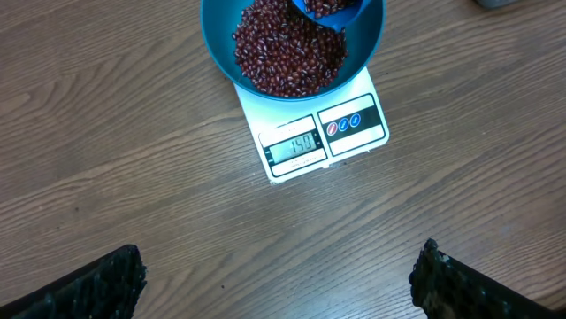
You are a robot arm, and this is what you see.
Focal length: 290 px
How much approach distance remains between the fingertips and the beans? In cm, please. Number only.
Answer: 25
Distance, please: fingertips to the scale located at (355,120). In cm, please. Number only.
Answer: 27
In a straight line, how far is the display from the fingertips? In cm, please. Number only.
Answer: 25
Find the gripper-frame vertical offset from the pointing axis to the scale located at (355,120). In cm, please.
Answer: down 3
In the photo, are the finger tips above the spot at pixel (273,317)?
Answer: yes
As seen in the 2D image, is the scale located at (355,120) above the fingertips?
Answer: yes
